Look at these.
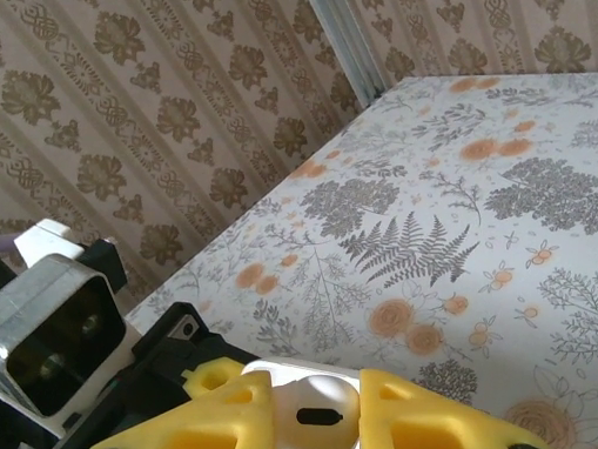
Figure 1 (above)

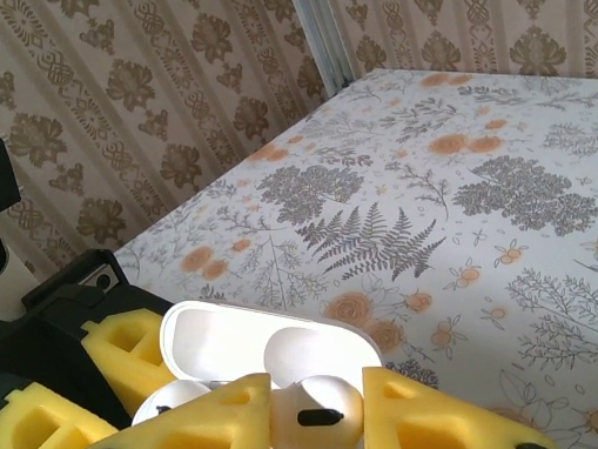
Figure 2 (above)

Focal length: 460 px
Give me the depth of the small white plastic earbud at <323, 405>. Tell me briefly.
Estimated at 8.4 cm.
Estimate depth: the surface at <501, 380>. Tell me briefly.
About 27.6 cm.
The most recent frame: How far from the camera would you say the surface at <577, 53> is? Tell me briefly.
Roughly 49.1 cm from the viewpoint.
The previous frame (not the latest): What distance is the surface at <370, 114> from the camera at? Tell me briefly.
Somewhere near 73.9 cm.
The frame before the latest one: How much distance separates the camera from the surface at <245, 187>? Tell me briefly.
About 78.4 cm from the camera.
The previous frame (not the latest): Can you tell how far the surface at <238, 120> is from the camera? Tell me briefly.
The camera is 75.0 cm from the surface at <238, 120>.
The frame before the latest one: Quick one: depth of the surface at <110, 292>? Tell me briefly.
17.1 cm, roughly.
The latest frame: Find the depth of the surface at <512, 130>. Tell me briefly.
The camera is 47.0 cm from the surface at <512, 130>.
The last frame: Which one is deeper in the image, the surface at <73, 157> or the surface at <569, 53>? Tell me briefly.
My answer is the surface at <73, 157>.
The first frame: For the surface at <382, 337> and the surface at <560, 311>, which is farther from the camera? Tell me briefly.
Looks like the surface at <382, 337>.
